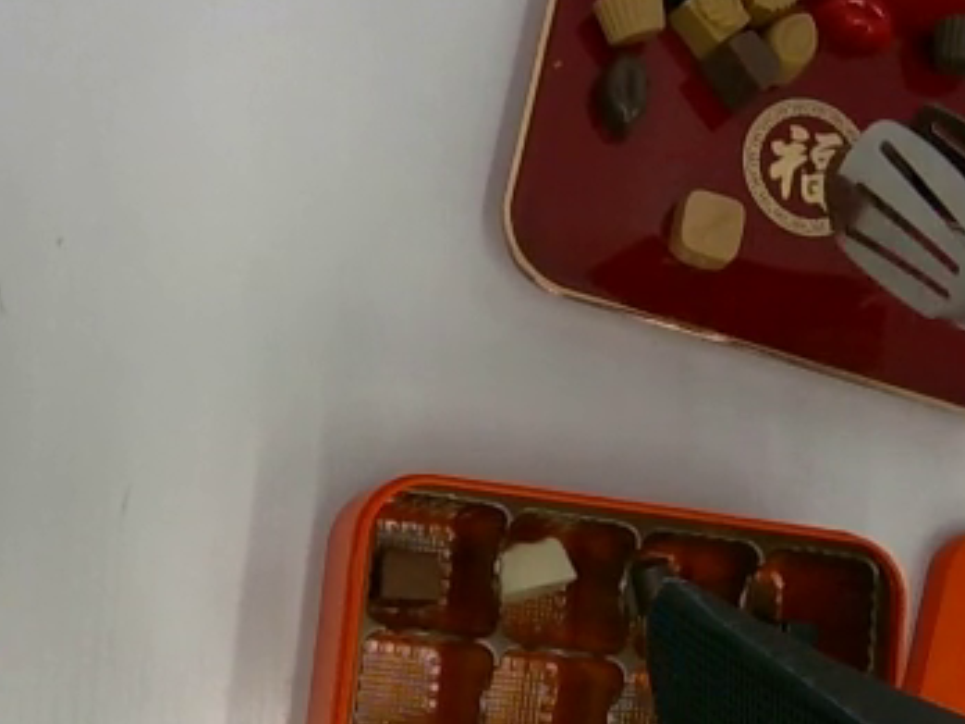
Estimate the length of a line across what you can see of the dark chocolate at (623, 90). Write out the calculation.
Physical size ≈ 2.5 cm
Opposite edges: (601, 122), (642, 66)
Apparent size = sqrt((642 - 601)^2 + (122 - 66)^2) = 69 px
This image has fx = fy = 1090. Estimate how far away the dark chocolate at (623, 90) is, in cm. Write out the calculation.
Distance = focal length * physical size / apparent size = 1090 * 2.5 / 69 = 39.5 cm
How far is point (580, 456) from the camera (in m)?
0.395
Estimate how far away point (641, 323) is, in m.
0.403
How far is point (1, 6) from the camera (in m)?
0.377
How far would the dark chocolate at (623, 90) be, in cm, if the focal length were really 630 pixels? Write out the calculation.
Distance = focal length * physical size / apparent size = 630 * 2.5 / 69 = 22.8 cm
